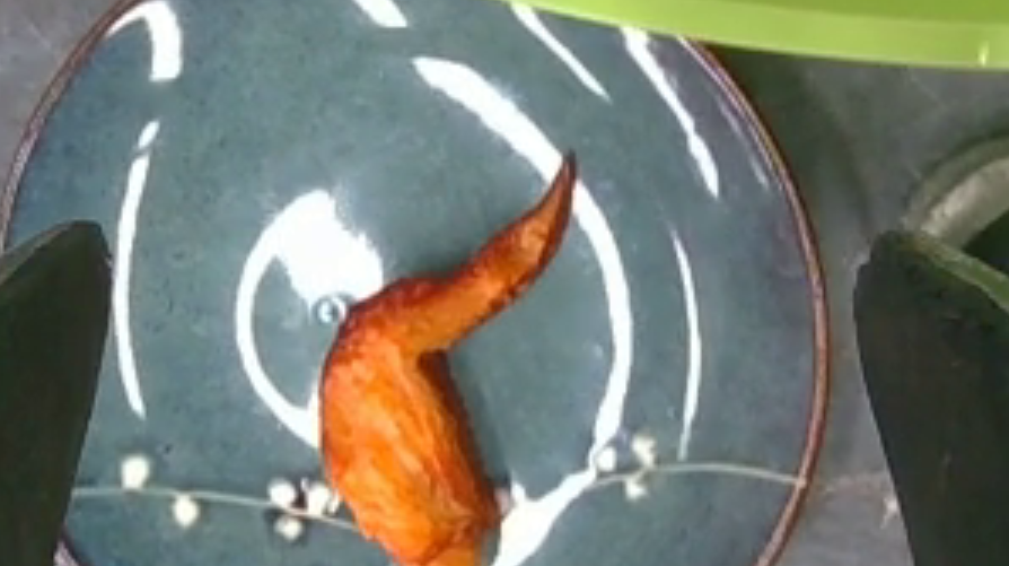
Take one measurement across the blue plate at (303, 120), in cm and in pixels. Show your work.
Real span ≈ 21.1 cm
Edges: (9, 199), (797, 508)
Span in pixels = √((797 - 9)² + (508 - 199)²) = 846 px
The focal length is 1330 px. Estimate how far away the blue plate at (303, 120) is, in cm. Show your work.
Depth = focal length · real span / span in pixels = 1330 · 21.1 / 846 = 33.2 cm
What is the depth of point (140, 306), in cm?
35.1
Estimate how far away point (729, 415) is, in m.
0.316
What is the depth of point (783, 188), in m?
0.303
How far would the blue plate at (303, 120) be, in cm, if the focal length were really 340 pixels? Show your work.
Depth = focal length · real span / span in pixels = 340 · 21.1 / 846 = 8.5 cm
